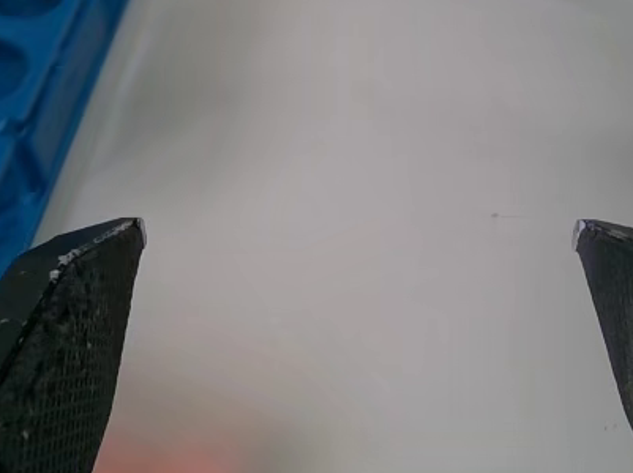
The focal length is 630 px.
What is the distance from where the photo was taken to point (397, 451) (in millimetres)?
194

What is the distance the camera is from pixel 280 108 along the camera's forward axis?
24.0 centimetres

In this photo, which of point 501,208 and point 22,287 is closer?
point 22,287

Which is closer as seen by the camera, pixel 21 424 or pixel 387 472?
pixel 21 424

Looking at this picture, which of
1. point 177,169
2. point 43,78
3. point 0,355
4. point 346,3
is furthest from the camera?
point 346,3

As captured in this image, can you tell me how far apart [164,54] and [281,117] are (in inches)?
2.11

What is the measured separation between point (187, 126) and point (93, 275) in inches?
6.23

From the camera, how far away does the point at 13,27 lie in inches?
7.21

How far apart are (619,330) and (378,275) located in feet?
0.422

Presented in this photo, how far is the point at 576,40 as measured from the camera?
11.21 inches

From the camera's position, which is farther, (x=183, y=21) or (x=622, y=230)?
(x=183, y=21)

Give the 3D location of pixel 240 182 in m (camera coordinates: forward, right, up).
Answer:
(0.224, -0.027, 0.020)

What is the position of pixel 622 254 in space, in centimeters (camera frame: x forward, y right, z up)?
(8.8, 4.3, -0.2)

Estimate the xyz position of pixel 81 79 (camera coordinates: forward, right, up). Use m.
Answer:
(0.213, -0.083, 0.055)

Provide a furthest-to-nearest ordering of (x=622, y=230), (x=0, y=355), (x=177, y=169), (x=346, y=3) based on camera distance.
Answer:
1. (x=346, y=3)
2. (x=177, y=169)
3. (x=622, y=230)
4. (x=0, y=355)

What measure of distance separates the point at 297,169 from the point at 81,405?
0.162 metres

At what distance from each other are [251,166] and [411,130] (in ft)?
0.217

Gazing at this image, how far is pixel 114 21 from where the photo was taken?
23.9cm

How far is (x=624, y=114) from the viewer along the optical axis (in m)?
0.271

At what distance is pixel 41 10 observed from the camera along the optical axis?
0.199 metres

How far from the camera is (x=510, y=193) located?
0.242m

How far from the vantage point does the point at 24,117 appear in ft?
0.567

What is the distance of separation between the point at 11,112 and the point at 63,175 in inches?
1.70
